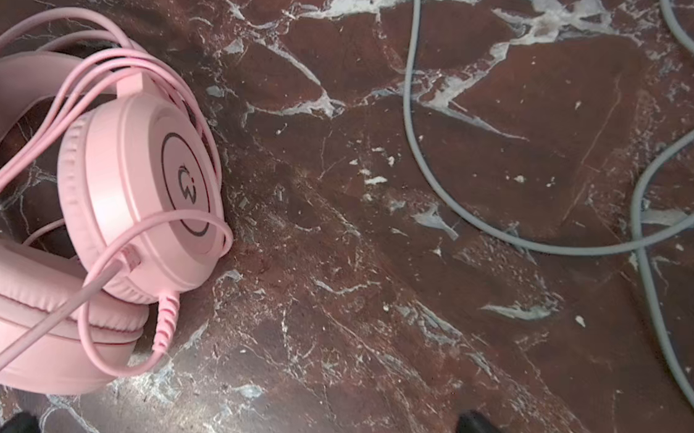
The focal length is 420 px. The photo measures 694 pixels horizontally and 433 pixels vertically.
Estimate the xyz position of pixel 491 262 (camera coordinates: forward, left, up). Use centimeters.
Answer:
(26.0, -7.5, -2.3)

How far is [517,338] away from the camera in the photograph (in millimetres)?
256

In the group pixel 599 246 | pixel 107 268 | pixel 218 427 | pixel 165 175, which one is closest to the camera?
pixel 107 268

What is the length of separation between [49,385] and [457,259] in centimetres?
21.7

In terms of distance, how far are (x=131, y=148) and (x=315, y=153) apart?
4.94 inches

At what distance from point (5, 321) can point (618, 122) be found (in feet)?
1.067

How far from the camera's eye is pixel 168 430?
0.788 ft

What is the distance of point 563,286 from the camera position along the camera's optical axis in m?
0.261

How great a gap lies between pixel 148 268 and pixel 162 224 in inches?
0.81

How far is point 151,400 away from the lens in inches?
9.50

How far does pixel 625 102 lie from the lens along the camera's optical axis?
0.900ft

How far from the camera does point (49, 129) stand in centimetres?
19.5

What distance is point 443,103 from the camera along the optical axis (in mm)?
270

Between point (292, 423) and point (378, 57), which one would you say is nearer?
point (292, 423)

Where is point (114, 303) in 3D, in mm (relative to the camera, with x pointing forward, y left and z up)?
(180, 110, -40)

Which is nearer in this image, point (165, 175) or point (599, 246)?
point (165, 175)

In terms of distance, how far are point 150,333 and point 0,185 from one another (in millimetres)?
120

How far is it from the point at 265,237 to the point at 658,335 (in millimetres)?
203

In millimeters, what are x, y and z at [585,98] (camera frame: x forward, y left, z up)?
(274, -129, 64)

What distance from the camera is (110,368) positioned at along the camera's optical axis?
158 mm

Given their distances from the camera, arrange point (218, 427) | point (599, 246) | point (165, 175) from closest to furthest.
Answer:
1. point (165, 175)
2. point (218, 427)
3. point (599, 246)

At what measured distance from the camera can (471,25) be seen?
0.277 meters

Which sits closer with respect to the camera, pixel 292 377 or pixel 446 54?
pixel 292 377
